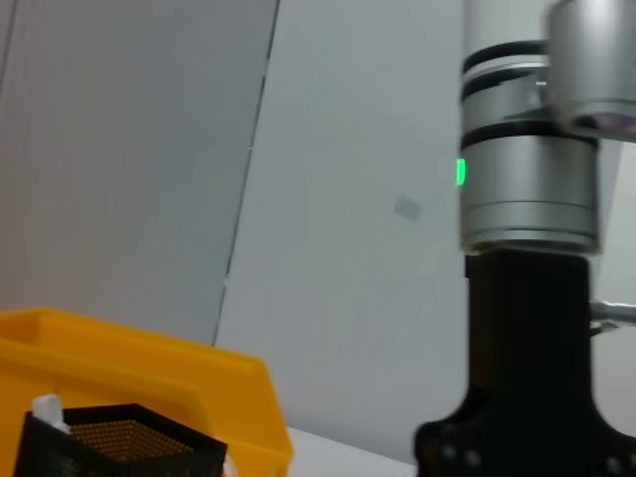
Out of the spot at pixel (x=542, y=444) and the spot at pixel (x=259, y=18), closest to the camera is the spot at pixel (x=542, y=444).
A straight line from the spot at pixel (x=250, y=398) to the spot at pixel (x=8, y=375) would be 17.3 cm long.
From the viewpoint, the spot at pixel (x=8, y=375) is farther than the spot at pixel (x=504, y=407) by approximately 20.0 cm.
